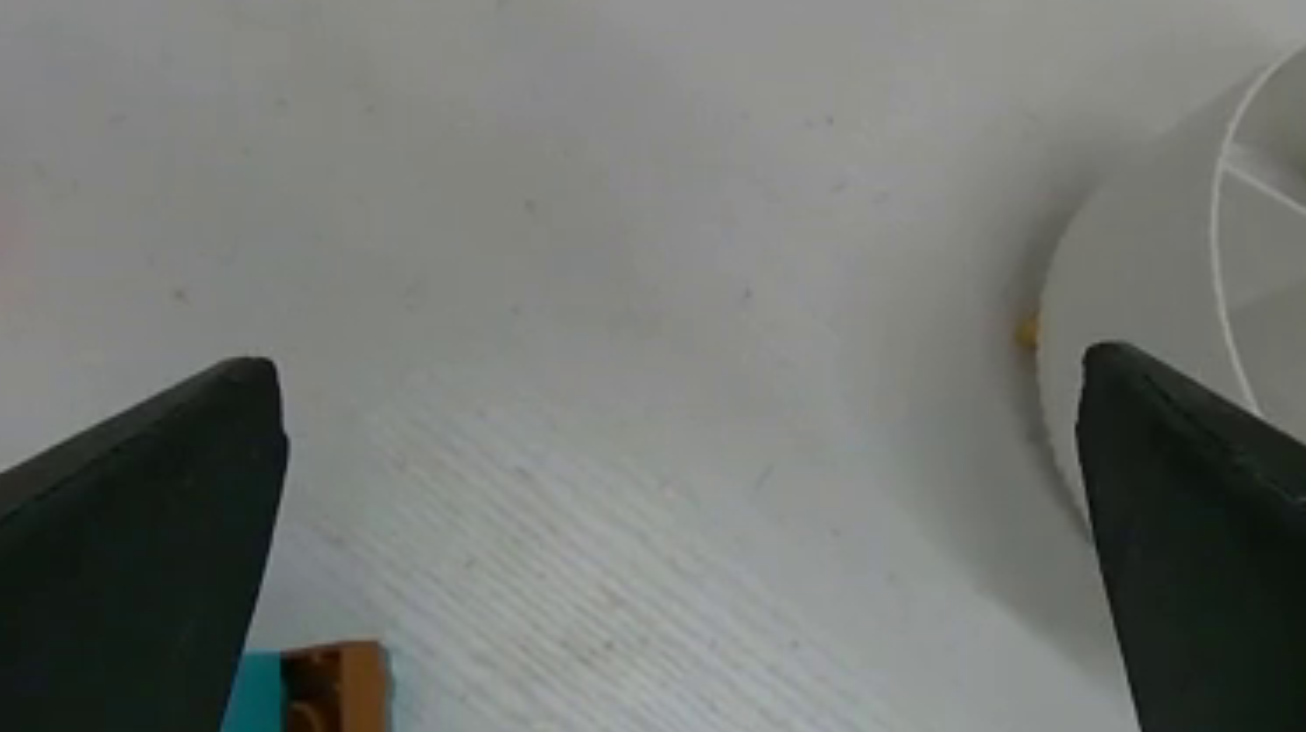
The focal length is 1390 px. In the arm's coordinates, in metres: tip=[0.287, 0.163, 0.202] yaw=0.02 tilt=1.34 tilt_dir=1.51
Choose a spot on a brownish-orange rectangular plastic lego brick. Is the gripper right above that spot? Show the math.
Brownish-orange rectangular plastic lego brick: pixel (337, 684)
Going straight down, the gripper lands at: (435, 631)
Offset right in the picture ≈ -0.023 m
Offset up in the picture ≈ -0.018 m
Picture right, in the arm's axes = (cos(yaw), sin(yaw)) = (cos(0.02), sin(0.02)) = (1.000, 0.020)
Picture up, in the arm's axes = (-sin(yaw), cos(yaw)) = (-0.020, 1.000)
Move = offset right × picture right + offset up × picture up = -0.023 × (1.000, 0.020) + (-0.018) × (-0.020, 1.000) = (-0.023, -0.018) m
New position = tip + move = (0.287, 0.163) + (-0.023, -0.018) = (0.264, 0.145) m
Length of the move = √((-0.023)² + (-0.018)²) = 0.029 m
Lined up (within 0.02 m)? 0.029 ≥ 0.02, so no
